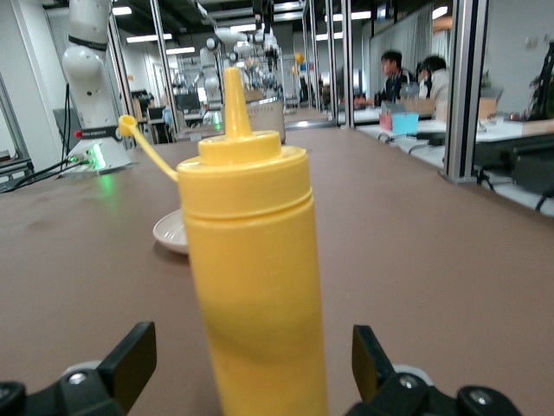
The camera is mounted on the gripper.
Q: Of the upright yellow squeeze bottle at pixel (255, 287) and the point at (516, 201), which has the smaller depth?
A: The upright yellow squeeze bottle at pixel (255, 287)
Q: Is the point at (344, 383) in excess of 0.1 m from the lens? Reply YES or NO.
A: YES
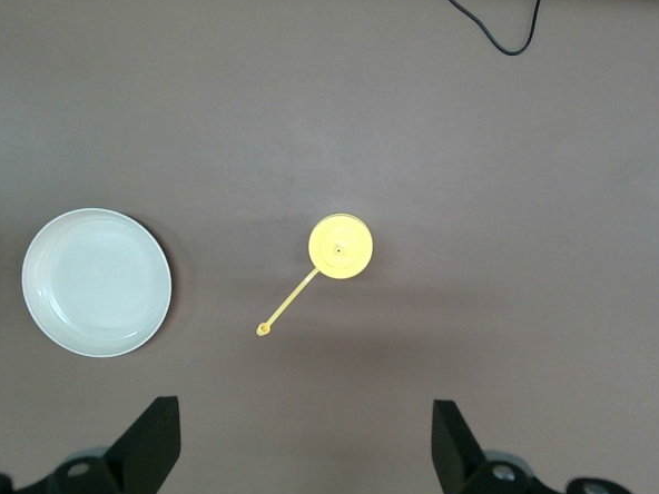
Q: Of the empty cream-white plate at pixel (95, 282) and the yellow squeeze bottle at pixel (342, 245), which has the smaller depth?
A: The yellow squeeze bottle
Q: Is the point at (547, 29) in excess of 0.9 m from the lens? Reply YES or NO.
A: NO
